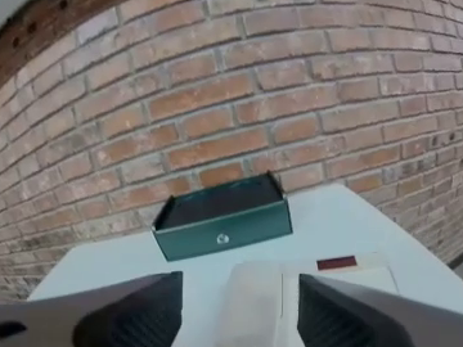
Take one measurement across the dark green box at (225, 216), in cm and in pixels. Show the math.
True size ≈ 24.3 cm
Edges: (153, 234), (287, 201)
Size in pixels = sqrt((287 - 153)^2 + (234 - 201)^2) = 138 px
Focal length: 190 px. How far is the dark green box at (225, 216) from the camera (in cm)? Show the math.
Distance = focal length * true size / size in pixels = 190 * 24.3 / 138 = 33.5 cm
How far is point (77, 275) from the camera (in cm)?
36.8
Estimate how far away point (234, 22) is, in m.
0.34
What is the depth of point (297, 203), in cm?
43.6
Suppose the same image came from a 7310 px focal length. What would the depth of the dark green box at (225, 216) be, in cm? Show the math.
Distance = focal length * true size / size in pixels = 7310 * 24.3 / 138 = 1287.2 cm
